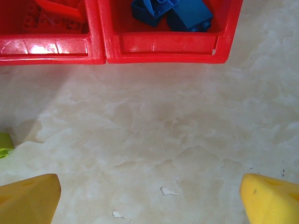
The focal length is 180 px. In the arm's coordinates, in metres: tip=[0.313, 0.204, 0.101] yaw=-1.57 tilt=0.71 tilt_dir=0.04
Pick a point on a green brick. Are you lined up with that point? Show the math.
Green brick: at (3, 145)
Spot straight below the gripper: (153, 173)
Error right in the image ≈ -0.147 m
Error up in the image ≈ 0.027 m
Image right, in the arm's axes = (cos(yaw), sin(yaw)) = (cos(-1.57), sin(-1.57)) = (0.001, -1.000)
Image up, in the arm's axes = (-sin(yaw), cos(yaw)) = (1.000, 0.001)
Move = error right × image right + error up × image up = -0.147 × (0.001, -1.000) + 0.027 × (1.000, 0.001) = (0.027, 0.147) m
Goal = tip + move = (0.313, 0.204) + (0.027, 0.147) = (0.340, 0.351) m
Distance to move = √(0.027² + 0.147²) = 0.149 m
Lined up (within 0.02 m)? 0.149 ≥ 0.02, so no
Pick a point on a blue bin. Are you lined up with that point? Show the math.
Blue bin: at (168, 44)
Spot straight below the gripper: (153, 173)
Error right in the image ≈ 0.015 m
Error up in the image ≈ 0.118 m
Image right, in the arm's axes = (cos(yaw), sin(yaw)) = (cos(-1.57), sin(-1.57)) = (0.001, -1.000)
Image up, in the arm's axes = (-sin(yaw), cos(yaw)) = (1.000, 0.001)
Move = error right × image right + error up × image up = 0.015 × (0.001, -1.000) + 0.118 × (1.000, 0.001) = (0.118, -0.015) m
Goal = tip + move = (0.313, 0.204) + (0.118, -0.015) = (0.431, 0.189) m
Distance to move = √(0.118² + (-0.015)²) = 0.119 m
Lined up (within 0.02 m)? 0.119 ≥ 0.02, so no
